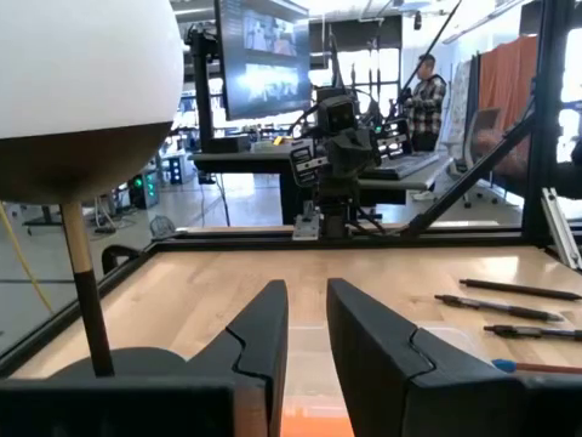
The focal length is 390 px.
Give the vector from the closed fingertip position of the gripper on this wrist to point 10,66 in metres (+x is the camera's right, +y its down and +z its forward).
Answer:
(-0.148, -0.098, 0.082)

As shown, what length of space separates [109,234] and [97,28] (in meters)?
3.78

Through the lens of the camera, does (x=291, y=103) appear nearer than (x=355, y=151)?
No

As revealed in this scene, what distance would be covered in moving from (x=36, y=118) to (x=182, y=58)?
0.368 ft

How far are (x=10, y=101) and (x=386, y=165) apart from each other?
3.533 feet

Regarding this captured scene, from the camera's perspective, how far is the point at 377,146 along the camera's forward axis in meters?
0.59

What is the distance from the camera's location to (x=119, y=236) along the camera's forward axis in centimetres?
355.0

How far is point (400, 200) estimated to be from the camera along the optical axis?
1.08 m

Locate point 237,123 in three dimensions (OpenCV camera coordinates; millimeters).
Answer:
(-189, -331, 1362)

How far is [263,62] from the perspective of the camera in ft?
4.53

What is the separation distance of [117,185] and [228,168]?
40.55 inches

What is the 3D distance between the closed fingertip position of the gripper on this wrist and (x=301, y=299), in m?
0.47

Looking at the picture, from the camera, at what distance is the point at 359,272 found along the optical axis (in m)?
0.66

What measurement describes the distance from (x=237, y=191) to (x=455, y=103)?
2320 millimetres

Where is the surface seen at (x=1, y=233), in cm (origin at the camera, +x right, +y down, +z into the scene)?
(-309.8, 16.2, 398.9)

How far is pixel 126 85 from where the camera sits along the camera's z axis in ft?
0.75

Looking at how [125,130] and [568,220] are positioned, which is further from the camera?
[568,220]

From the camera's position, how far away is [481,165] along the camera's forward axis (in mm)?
755

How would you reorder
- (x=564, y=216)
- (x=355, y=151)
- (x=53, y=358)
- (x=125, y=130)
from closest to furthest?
(x=125, y=130)
(x=53, y=358)
(x=355, y=151)
(x=564, y=216)

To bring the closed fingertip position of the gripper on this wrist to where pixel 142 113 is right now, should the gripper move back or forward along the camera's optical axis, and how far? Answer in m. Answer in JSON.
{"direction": "forward", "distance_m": 0.131}

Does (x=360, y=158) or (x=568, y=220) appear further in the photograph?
(x=568, y=220)

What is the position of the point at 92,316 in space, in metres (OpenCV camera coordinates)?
(-0.164, 0.081, 0.312)

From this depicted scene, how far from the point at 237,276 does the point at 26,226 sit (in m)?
4.39

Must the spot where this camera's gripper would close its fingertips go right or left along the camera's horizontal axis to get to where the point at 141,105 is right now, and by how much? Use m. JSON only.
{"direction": "left", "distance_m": 0.096}

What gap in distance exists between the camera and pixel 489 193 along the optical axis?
389.1 centimetres

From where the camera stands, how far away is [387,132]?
25.44 inches

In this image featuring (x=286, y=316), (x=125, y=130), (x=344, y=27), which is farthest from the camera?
(x=344, y=27)
